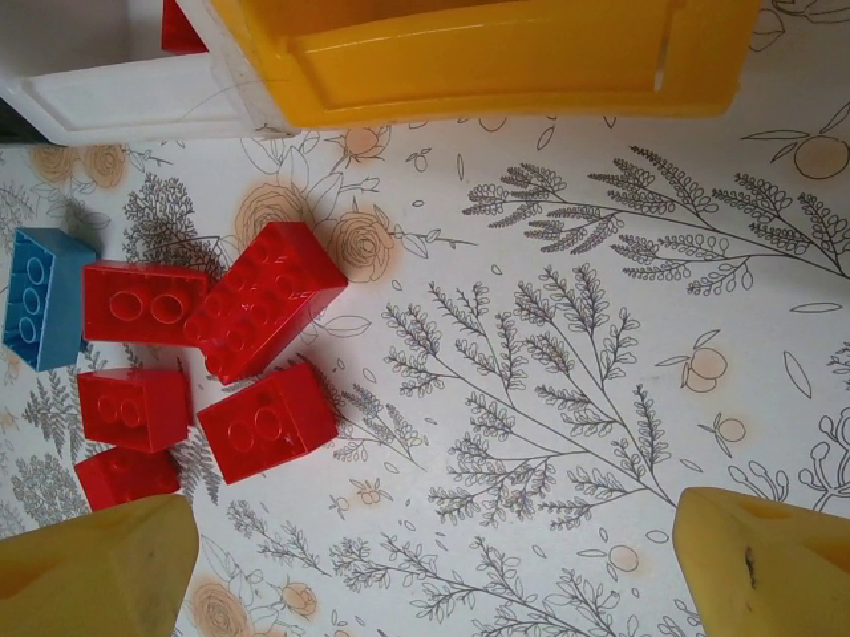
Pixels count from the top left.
Tell me the sideways offset of the blue lego @ <43, 331> relative to the end effector. I need it in mm. Answer in a sentence. The left/right gap between the gripper fingers and the blue lego @ <43, 331> measures 184 millimeters left.
Along the approach direction, how far is the long red lego @ <134, 301> past the fingertips (mm)? Answer in a sentence. In the pointing direction, the distance still to close between the jaws and the long red lego @ <134, 301> is 130 millimeters.
Sideways adjustment for the orange bin @ <340, 63> (mm)? Answer in a sentence. Taken left-right from the claw, the orange bin @ <340, 63> is located 24 millimeters left.
What's the horizontal offset of the long red lego @ <134, 301> from the tool tip in this view (mm)? Answer in a sentence. Measured left/right from the fingertips, the long red lego @ <134, 301> sits 124 millimeters left.
does the gripper need to shift right to line up with the small red lego @ <279, 418>
Reply YES or NO. NO
How much approach distance remains between the fingertips and the orange bin @ <340, 63> (mm)? Answer in a sentence. Along where the gripper points, the separation between its tips and the orange bin @ <340, 63> is 81 millimeters.
